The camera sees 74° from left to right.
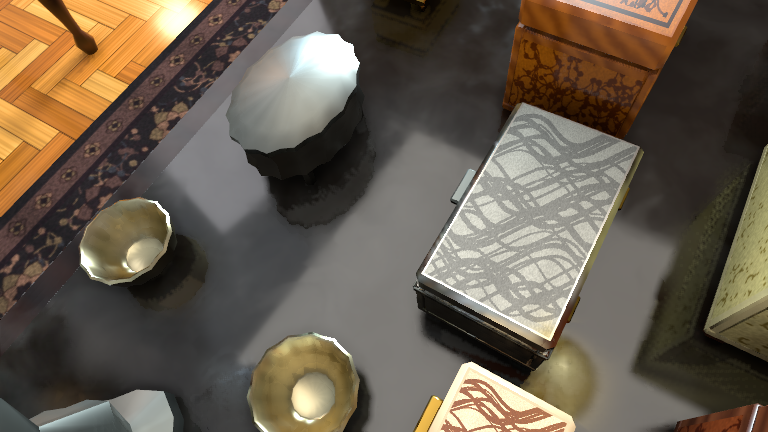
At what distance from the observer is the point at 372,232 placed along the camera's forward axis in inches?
12.58

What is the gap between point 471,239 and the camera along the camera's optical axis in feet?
0.81

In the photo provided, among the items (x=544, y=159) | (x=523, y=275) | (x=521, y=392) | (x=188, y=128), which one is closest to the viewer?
(x=521, y=392)

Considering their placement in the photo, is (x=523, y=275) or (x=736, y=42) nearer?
(x=523, y=275)

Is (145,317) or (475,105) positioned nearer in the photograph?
(145,317)

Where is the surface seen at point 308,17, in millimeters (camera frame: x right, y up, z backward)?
(-61, 160, -412)

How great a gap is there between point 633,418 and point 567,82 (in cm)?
18.7

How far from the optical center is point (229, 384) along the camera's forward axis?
0.28 meters

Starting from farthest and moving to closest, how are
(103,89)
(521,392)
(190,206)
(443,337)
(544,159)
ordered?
(103,89) > (190,206) > (443,337) > (544,159) > (521,392)

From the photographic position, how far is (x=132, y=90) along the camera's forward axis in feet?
3.30

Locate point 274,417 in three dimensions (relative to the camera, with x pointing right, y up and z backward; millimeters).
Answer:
(-56, -103, -262)

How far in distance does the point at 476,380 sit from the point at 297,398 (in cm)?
11.0

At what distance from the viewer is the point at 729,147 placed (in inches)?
12.70

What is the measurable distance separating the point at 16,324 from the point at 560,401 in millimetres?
324

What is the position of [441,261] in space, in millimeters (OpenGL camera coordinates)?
(27, -22, -242)

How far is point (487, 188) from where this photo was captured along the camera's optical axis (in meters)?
0.26

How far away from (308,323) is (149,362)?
9.5 centimetres

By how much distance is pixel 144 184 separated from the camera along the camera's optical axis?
13.95 inches

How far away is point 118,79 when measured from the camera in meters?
1.03

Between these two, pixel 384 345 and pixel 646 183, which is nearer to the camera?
pixel 384 345

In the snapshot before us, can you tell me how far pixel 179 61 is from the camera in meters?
1.03

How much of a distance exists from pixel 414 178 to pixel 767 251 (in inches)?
7.48

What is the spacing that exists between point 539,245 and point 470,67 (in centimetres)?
18.0
